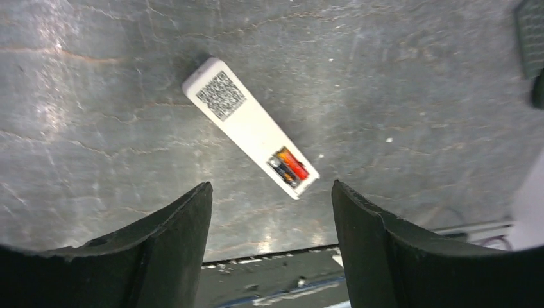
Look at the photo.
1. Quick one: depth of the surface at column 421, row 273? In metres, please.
0.060
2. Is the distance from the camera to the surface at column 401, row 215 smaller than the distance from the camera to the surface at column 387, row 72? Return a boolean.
False
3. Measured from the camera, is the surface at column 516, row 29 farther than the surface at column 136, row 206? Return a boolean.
True
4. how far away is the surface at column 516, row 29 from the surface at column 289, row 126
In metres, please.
0.337
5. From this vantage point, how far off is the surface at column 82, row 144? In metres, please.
0.189
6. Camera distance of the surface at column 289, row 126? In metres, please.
0.258
